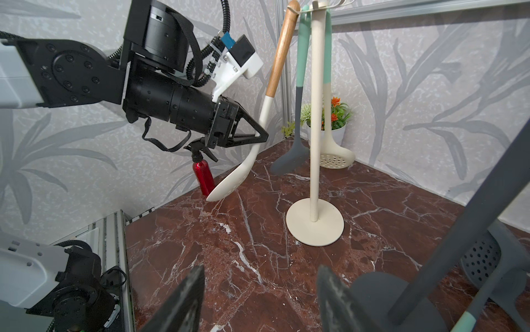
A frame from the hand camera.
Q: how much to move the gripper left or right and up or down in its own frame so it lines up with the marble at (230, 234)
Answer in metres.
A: The gripper should go 0.075m to the left and 0.271m down.
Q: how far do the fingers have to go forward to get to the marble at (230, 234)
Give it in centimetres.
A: 29.5cm ahead.
